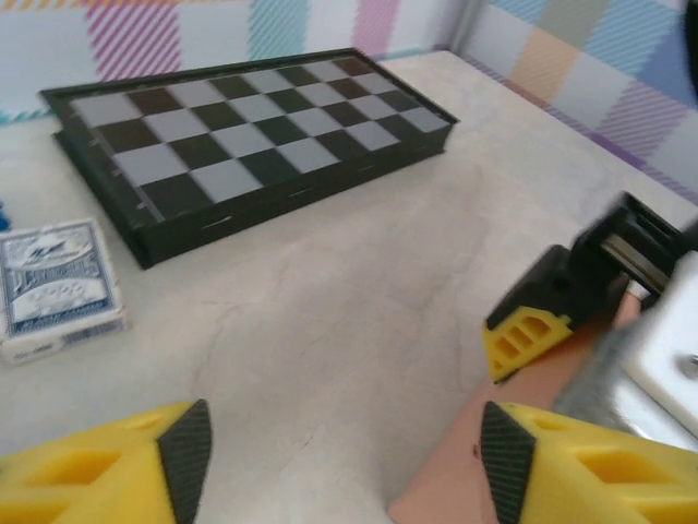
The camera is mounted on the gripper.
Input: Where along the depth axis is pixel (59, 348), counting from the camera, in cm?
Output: approx. 25.1 cm
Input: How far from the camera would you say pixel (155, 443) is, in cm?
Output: approx. 6.9 cm
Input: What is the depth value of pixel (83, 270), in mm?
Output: approx. 271 mm
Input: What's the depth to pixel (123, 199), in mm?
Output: approx. 289 mm
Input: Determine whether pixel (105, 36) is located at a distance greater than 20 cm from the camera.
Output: yes
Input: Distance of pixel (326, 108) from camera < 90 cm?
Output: yes
